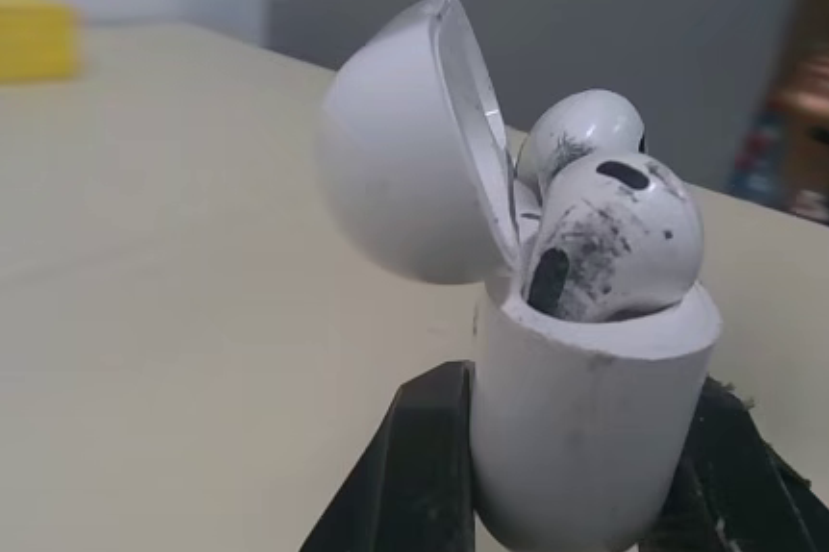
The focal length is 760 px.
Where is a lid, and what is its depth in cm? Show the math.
Position in the image: (414, 164)
Edge pixels: (377, 34), (450, 281)
Span in the image = sqrt((450 - 377)^2 + (281 - 34)^2) = 258 px
True span ≈ 2.2 cm
Distance = focal length * true span / span in the image = 760 * 2.2 / 258 = 6.5 cm
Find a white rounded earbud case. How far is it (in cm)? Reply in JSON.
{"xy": [579, 404], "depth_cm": 6.2}
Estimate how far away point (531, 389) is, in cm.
6.3
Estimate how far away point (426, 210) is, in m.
0.061
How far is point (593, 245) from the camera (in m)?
0.061
